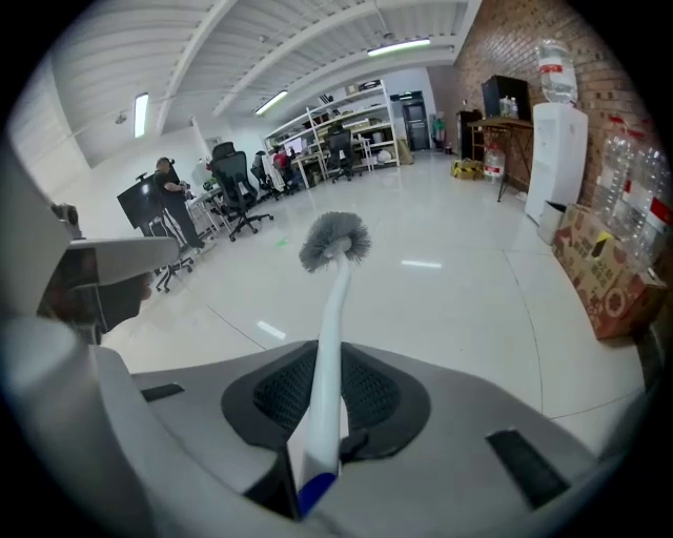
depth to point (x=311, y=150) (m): 3.73
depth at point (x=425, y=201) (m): 1.32
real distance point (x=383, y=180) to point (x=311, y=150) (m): 2.54
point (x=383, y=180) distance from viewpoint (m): 2.39
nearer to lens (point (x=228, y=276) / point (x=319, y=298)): point (x=319, y=298)
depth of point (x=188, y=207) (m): 1.97
